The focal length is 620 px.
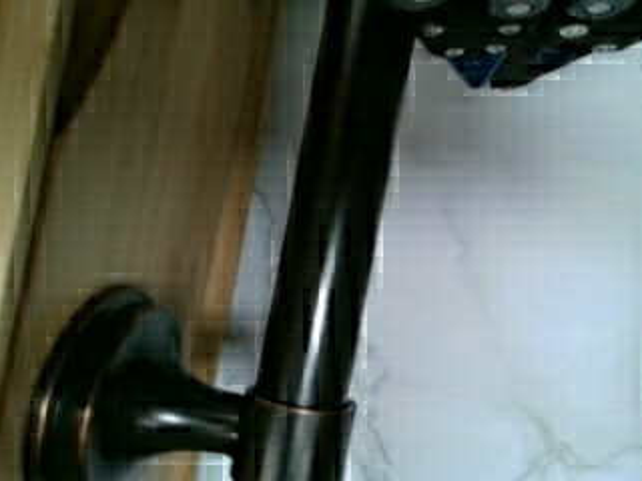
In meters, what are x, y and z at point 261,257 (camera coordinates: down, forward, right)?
(0.006, 0.226, -0.021)

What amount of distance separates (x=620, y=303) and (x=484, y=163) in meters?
0.067

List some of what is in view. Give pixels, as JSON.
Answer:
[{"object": "handle", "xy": [330, 249]}]

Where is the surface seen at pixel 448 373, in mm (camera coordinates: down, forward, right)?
(47, 216, 45)

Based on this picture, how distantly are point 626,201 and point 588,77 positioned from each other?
46 millimetres

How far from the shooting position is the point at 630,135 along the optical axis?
0.208m

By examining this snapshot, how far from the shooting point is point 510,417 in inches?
8.31

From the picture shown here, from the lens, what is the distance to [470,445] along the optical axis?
8.39 inches

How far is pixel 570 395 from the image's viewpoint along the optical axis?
8.18 inches

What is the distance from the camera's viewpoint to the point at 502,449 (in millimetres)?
211

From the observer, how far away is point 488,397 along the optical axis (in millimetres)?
213

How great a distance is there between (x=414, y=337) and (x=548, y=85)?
0.333 ft

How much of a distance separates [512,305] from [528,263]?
0.052 ft

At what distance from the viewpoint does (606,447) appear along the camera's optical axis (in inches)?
8.06

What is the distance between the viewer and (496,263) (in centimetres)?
21.4
